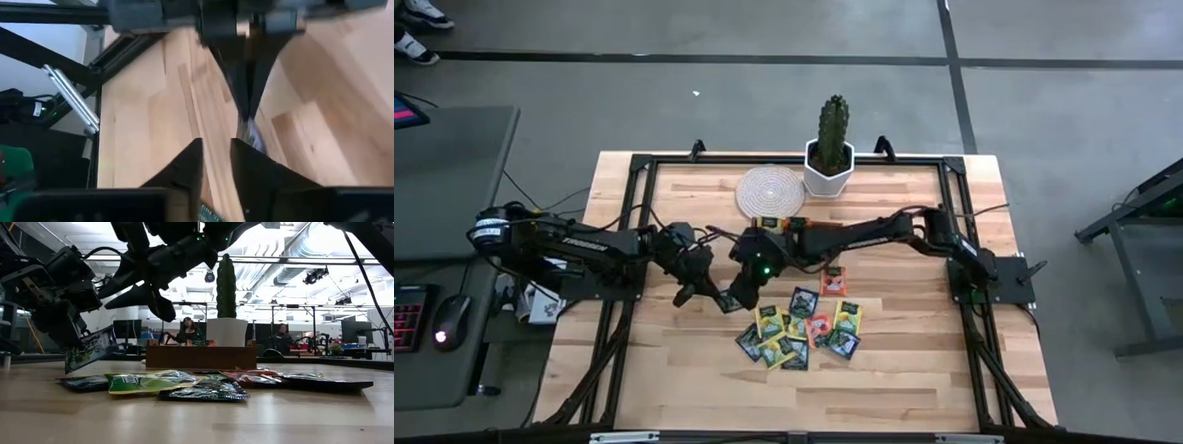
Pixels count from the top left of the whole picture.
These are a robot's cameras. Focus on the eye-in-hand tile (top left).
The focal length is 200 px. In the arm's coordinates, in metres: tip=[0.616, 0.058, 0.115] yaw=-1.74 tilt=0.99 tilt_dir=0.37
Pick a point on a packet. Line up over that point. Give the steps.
Packet: pixel (249, 132)
Going straight down, the gripper lands at: (281, 170)
Error right in the image ~ -0.009 m
Error up in the image ~ 0.027 m
Image right, in the arm's axes = (cos(yaw), sin(yaw)) = (cos(-1.74), sin(-1.74)) = (-0.168, -0.986)
Image up, in the arm's axes = (-sin(yaw), cos(yaw)) = (0.986, -0.168)
Move = error right * image right + error up * image up = -0.009 * (-0.168, -0.986) + 0.027 * (0.986, -0.168) = (0.028, 0.004) m
Target = tip + move = (0.616, 0.058) + (0.028, 0.004) = (0.644, 0.062) m
Distance to move = sqrt(0.028**2 + 0.004**2) = 0.028 m
Lined up already (within 0.02 m)? 0.028 >= 0.02, so no
